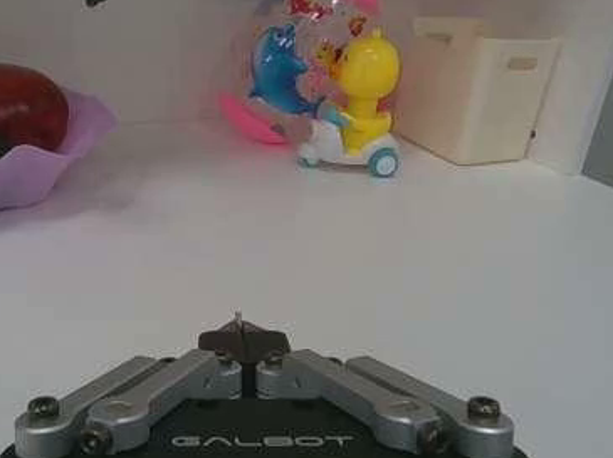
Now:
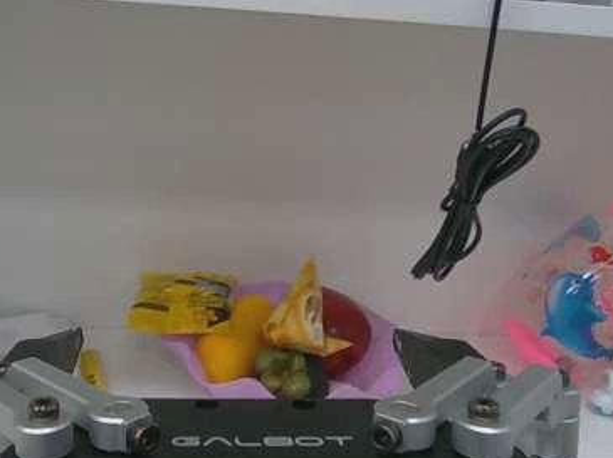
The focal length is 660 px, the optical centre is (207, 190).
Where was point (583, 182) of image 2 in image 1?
out of view
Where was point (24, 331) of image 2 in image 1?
out of view
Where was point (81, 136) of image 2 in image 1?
out of view
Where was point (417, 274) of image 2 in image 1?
out of view
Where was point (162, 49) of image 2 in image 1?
out of view
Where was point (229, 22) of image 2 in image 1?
out of view
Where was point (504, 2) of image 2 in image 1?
out of view
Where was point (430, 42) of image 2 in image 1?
out of view
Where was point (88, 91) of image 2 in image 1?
out of view
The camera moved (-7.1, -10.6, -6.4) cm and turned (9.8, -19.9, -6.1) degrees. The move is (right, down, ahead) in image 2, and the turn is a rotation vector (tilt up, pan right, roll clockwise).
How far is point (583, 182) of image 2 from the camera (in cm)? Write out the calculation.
Same point in image 1: out of view, so can't triangulate
Depth by eye ~ 69.2 cm
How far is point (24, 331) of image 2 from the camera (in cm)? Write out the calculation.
Same point in image 1: out of view, so can't triangulate
Depth by eye ~ 63.1 cm
